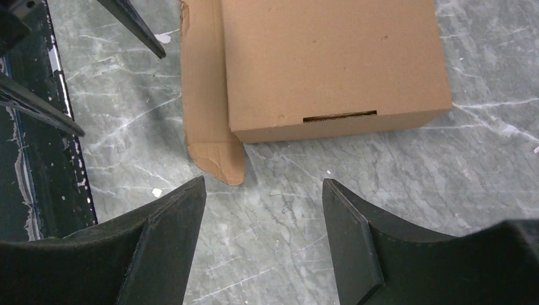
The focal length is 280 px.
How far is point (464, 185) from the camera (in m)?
0.27
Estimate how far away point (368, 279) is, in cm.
7.8
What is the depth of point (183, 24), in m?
0.29
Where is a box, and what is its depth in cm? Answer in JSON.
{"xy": [330, 68], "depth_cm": 22.9}
